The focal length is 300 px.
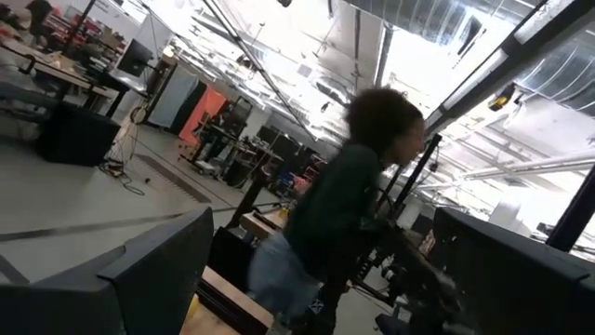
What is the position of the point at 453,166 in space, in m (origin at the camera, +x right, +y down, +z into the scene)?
(2.530, -0.068, 4.932)

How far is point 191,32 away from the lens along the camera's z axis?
5111 millimetres

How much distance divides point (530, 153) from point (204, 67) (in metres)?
5.303

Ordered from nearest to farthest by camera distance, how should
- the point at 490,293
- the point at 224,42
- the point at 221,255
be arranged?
the point at 490,293 → the point at 221,255 → the point at 224,42

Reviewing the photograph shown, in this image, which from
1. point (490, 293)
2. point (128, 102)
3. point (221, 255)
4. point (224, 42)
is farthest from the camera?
point (224, 42)

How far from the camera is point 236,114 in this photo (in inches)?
217.53

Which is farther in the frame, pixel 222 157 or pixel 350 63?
pixel 222 157

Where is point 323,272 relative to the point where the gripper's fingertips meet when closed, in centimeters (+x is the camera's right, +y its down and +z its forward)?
(6.4, 28.8, 79.8)

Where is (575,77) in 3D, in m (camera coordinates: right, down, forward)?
(1.983, -0.665, 2.146)

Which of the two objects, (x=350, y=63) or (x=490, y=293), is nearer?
(x=490, y=293)

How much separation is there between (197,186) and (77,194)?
2.281 m

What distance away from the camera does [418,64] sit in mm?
3537

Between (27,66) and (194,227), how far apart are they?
3468 millimetres

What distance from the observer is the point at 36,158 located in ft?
9.583

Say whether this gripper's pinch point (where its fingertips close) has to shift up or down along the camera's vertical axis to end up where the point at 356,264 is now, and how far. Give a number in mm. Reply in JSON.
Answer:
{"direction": "down", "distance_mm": 222}

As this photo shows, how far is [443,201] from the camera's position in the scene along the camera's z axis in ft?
16.492

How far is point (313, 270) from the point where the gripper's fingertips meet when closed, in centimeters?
85.4

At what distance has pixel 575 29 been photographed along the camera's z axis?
1.311 meters

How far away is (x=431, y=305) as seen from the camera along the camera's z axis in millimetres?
532

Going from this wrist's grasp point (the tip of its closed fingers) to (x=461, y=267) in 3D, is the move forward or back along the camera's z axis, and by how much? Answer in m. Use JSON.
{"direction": "back", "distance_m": 0.019}

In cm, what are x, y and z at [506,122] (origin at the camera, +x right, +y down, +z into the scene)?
(255.0, -59.0, 367.9)

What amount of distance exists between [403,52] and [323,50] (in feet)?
5.645

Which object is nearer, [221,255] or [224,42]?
[221,255]

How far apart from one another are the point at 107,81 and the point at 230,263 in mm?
2881

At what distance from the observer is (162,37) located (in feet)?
15.593

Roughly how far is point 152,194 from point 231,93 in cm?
252.2

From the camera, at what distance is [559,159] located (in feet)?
11.768
